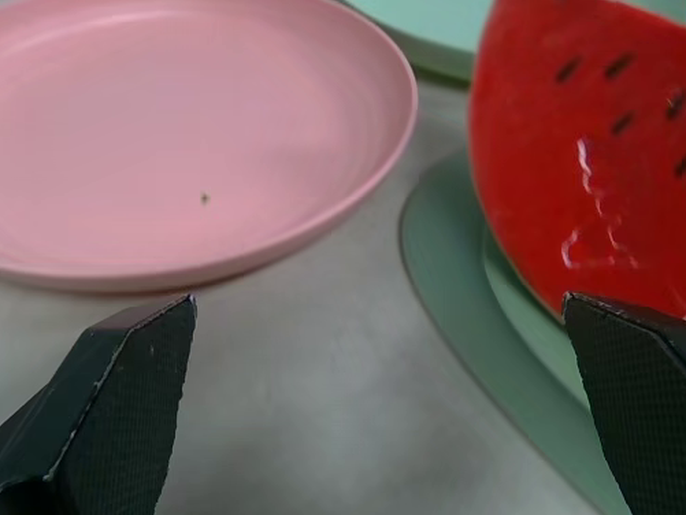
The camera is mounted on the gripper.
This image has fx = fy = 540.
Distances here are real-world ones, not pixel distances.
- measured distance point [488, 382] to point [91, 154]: 167 mm
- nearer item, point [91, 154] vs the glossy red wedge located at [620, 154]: the glossy red wedge located at [620, 154]
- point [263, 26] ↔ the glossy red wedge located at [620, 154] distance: 194 mm
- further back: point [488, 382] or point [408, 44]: point [408, 44]
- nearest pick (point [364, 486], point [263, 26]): point [364, 486]
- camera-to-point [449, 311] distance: 169 mm
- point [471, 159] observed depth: 167 mm
